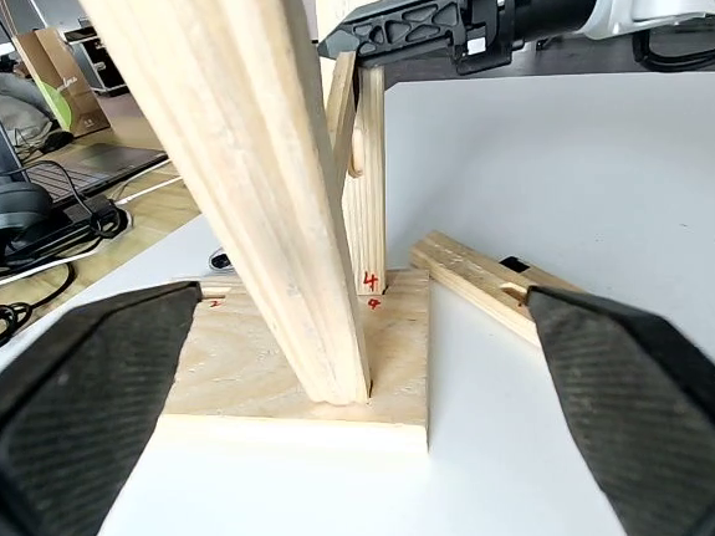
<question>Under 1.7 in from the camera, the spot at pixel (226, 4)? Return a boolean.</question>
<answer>false</answer>
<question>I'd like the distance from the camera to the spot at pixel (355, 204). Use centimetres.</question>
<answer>25.0 cm</answer>
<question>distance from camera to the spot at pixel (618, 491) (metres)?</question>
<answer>0.061 m</answer>
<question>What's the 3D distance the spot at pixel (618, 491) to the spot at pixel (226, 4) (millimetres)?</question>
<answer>116 mm</answer>
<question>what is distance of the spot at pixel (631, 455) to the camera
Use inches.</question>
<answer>2.3 in</answer>
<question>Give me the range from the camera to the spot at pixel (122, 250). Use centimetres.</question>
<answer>52.5 cm</answer>
